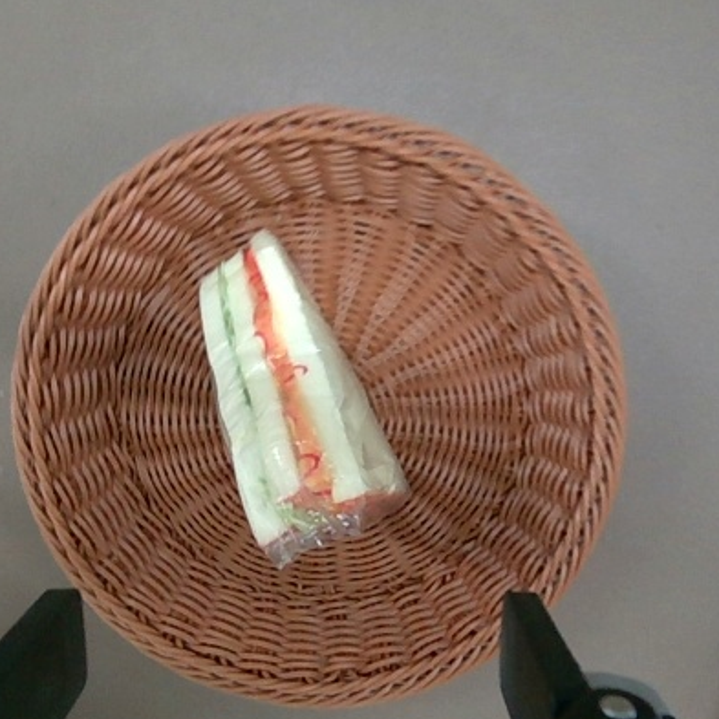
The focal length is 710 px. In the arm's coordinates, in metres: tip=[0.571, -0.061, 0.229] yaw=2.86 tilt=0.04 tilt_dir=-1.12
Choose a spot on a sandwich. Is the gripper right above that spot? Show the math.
Sandwich: pixel (293, 403)
Spot straight below the gripper: (323, 475)
Gap right in the image ~ -0.013 m
Gap up in the image ~ 0.024 m
Image right, in the arm's axes = (cos(yaw), sin(yaw)) = (cos(2.86), sin(2.86)) = (-0.961, 0.278)
Image up, in the arm's axes = (-sin(yaw), cos(yaw)) = (-0.278, -0.961)
Move = gap right * image right + gap up * image up = -0.013 * (-0.961, 0.278) + 0.024 * (-0.278, -0.961) = (0.006, -0.027) m
New position = tip + move = (0.571, -0.061) + (0.006, -0.027) = (0.577, -0.088) m
Length of the move = sqrt(0.006**2 + (-0.027)**2) = 0.028 m
Lined up (within 0.02 m)? 0.028 >= 0.02, so no
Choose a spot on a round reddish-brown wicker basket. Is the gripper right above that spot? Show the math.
Round reddish-brown wicker basket: pixel (493, 332)
Spot straight below the gripper: (323, 475)
Gap right in the image ~ 0.083 m
Gap up in the image ~ 0.045 m
Image right, in the arm's axes = (cos(yaw), sin(yaw)) = (cos(2.86), sin(2.86)) = (-0.961, 0.278)
Image up, in the arm's axes = (-sin(yaw), cos(yaw)) = (-0.278, -0.961)
Move = gap right * image right + gap up * image up = 0.083 * (-0.961, 0.278) + 0.045 * (-0.278, -0.961) = (-0.092, -0.020) m
New position = tip + move = (0.571, -0.061) + (-0.092, -0.020) = (0.479, -0.081) m
Length of the move = sqrt((-0.092)**2 + (-0.020)**2) = 0.094 m
Lined up (within 0.02 m)? 0.094 >= 0.02, so no
